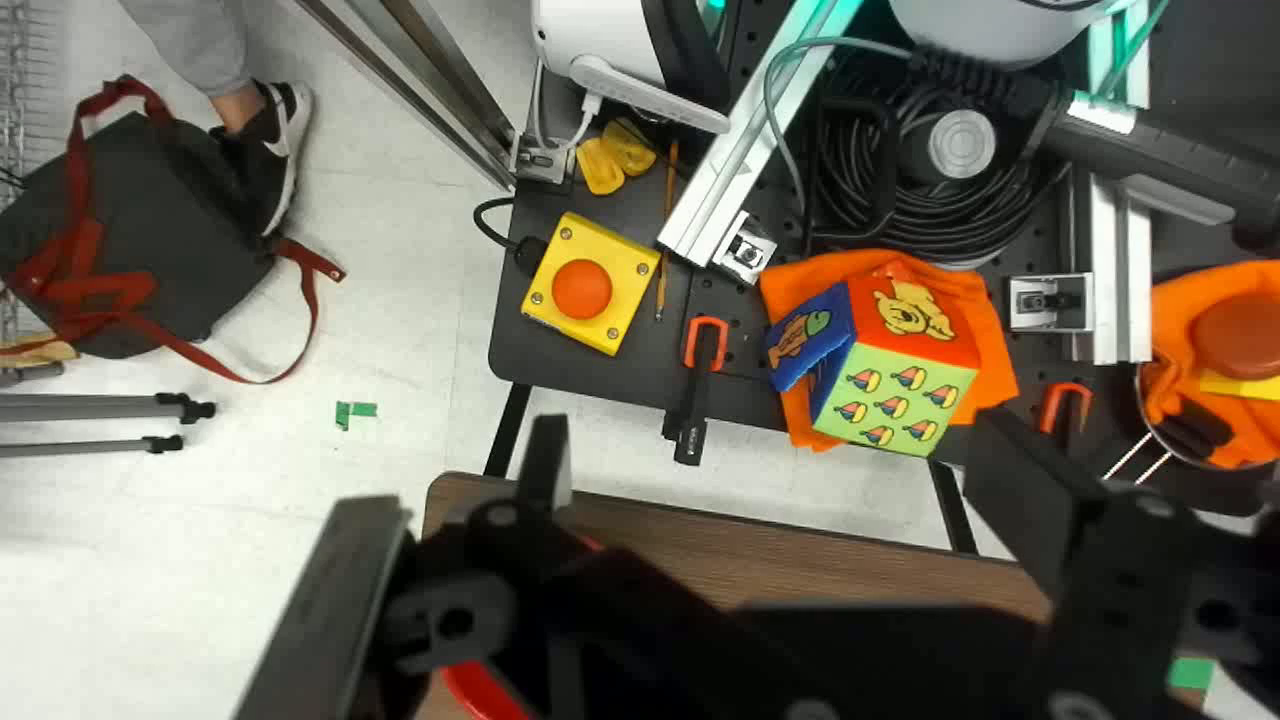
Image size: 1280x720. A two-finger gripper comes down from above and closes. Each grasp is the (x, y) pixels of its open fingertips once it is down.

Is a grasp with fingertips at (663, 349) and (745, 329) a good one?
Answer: No

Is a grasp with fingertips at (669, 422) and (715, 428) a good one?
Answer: Yes

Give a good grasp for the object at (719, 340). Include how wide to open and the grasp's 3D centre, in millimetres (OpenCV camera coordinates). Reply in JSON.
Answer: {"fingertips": [[671, 384], [721, 391]], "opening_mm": 39, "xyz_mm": [42, 20, 561]}

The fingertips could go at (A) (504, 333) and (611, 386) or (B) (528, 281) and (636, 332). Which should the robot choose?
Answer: B

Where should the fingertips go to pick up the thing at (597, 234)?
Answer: [[538, 258], [648, 310]]

